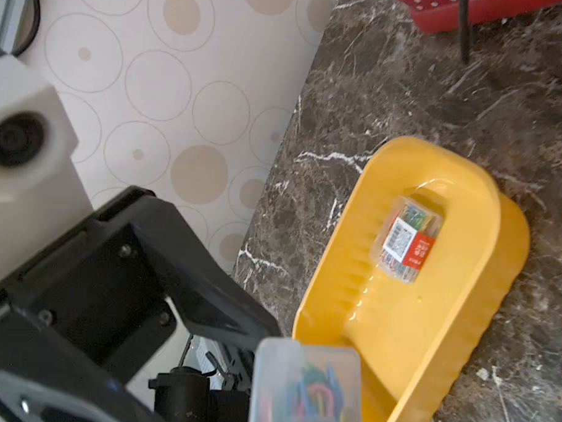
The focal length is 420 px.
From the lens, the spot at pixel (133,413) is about 14 cm away.
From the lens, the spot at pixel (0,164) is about 13 cm away.
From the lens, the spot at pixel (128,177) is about 72 cm away.
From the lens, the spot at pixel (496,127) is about 36 cm away.
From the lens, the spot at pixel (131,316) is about 20 cm away.
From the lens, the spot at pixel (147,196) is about 20 cm away.
